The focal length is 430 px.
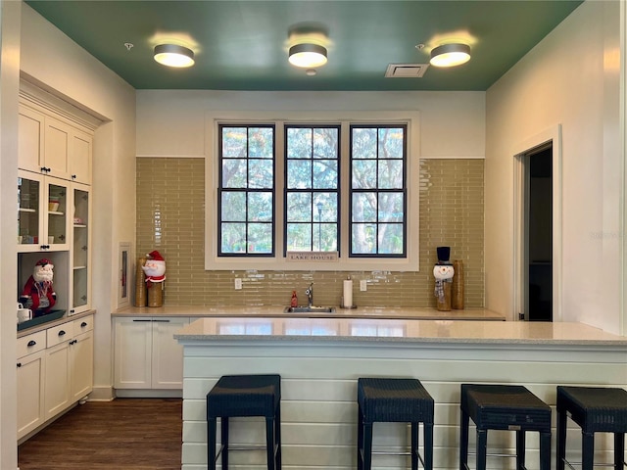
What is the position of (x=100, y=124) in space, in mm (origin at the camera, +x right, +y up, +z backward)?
(-2001, 1035, -4016)

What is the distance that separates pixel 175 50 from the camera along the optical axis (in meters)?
3.33

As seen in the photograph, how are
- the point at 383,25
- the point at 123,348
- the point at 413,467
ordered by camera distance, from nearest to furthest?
1. the point at 413,467
2. the point at 383,25
3. the point at 123,348

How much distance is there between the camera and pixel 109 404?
3.95 meters

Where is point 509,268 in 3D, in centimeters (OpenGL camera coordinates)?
(175, -30, -381)

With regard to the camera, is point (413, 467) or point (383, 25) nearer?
point (413, 467)

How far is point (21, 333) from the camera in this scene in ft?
9.73

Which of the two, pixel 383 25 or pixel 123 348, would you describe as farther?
pixel 123 348

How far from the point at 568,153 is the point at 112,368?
4.21 m

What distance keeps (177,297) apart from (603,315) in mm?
3733

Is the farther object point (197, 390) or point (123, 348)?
point (123, 348)

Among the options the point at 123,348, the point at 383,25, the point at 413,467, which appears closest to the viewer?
the point at 413,467

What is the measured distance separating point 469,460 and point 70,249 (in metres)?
3.42

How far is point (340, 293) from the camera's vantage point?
178 inches

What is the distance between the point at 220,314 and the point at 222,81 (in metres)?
2.29

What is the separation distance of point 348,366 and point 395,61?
103 inches

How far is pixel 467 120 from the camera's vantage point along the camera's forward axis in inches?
178

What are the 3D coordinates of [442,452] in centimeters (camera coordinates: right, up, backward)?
(73, -124, -243)

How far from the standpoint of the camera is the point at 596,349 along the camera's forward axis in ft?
7.74

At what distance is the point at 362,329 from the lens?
257cm

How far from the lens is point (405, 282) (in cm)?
452

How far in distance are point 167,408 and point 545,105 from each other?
405 centimetres

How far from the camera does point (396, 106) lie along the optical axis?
14.8 ft
